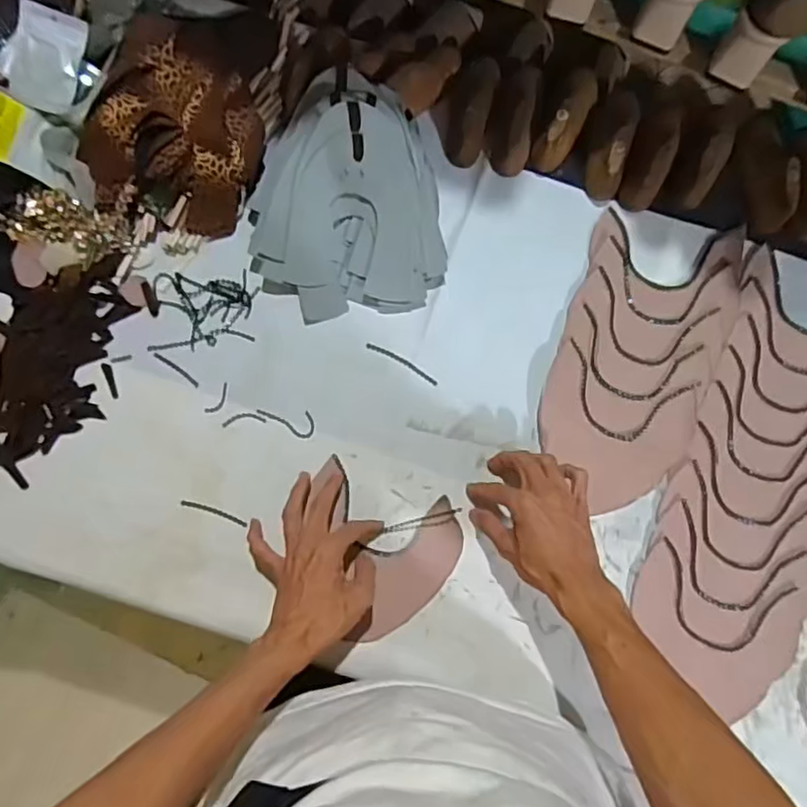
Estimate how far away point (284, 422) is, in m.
0.645
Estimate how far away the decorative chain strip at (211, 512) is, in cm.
62.5
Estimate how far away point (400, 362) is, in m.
0.658
